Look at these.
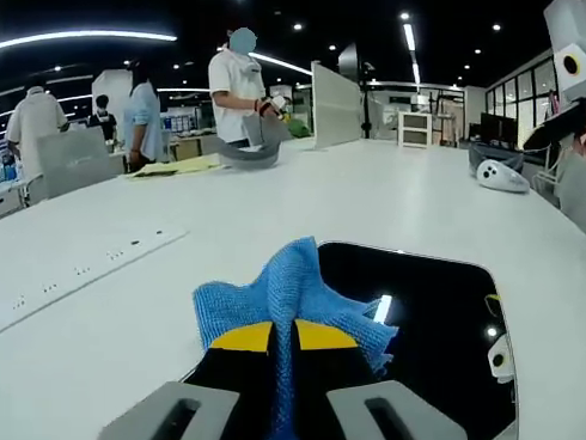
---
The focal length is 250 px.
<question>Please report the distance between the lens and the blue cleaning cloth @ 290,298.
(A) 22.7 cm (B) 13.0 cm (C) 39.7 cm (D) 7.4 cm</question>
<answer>B</answer>
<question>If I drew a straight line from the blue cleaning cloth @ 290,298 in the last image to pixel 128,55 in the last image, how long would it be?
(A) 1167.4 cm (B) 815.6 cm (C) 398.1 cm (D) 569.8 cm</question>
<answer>D</answer>
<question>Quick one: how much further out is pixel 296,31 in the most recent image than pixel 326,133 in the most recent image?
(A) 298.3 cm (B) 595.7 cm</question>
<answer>A</answer>
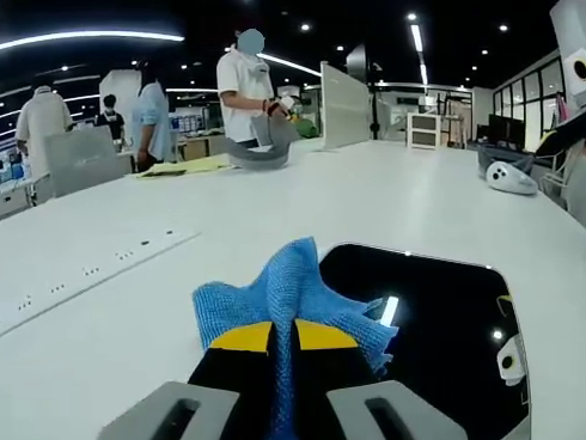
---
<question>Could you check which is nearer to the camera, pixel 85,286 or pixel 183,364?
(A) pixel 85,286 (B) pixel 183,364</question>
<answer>B</answer>
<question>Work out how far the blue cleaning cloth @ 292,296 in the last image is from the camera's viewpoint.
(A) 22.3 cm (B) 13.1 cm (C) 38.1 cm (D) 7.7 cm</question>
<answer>B</answer>
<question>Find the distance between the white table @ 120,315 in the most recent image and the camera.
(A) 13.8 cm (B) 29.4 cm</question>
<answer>A</answer>
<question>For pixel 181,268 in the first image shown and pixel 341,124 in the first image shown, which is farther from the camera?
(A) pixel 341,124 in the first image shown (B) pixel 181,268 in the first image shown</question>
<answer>A</answer>
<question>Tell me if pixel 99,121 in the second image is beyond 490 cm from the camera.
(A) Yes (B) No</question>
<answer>B</answer>
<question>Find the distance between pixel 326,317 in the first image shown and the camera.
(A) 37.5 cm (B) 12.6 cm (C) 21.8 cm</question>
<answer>B</answer>
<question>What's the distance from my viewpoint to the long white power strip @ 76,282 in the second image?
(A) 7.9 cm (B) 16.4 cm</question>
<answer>B</answer>
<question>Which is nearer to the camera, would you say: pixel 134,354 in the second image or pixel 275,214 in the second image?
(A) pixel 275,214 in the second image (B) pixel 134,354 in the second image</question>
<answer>B</answer>
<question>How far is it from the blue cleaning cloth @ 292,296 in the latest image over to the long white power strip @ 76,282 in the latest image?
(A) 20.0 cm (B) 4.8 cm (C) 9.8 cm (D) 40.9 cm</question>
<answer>A</answer>
